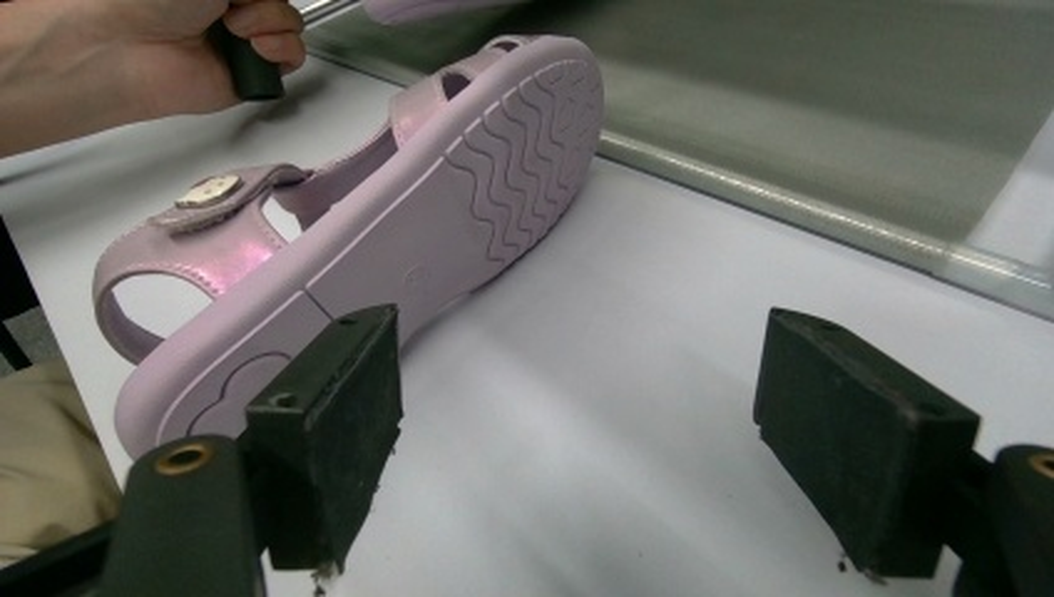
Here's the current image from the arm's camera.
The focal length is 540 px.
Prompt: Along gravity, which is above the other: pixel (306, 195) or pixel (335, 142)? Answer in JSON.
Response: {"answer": "pixel (306, 195)"}

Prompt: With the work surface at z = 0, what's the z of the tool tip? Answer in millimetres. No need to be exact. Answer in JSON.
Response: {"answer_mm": 47}

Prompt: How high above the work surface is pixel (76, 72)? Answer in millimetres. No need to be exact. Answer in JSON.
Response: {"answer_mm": 58}

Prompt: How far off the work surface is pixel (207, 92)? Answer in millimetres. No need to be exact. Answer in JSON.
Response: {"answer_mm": 29}

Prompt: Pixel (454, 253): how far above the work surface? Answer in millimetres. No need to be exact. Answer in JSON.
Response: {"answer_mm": 30}

